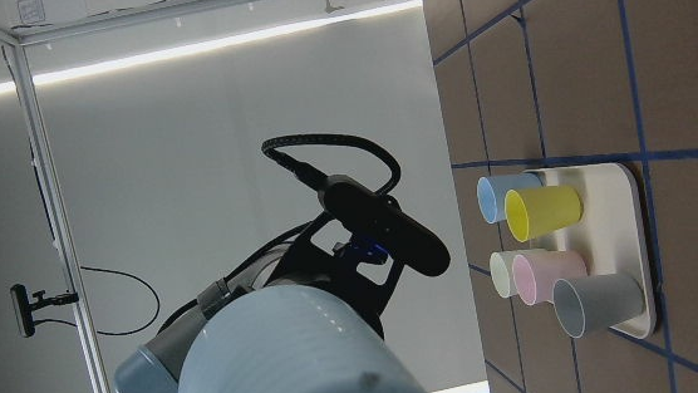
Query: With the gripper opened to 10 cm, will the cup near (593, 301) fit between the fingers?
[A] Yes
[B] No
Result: [A]
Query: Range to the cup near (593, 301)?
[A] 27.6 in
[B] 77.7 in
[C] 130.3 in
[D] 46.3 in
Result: [A]
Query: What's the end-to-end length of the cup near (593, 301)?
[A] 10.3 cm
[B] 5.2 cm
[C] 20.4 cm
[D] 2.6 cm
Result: [A]
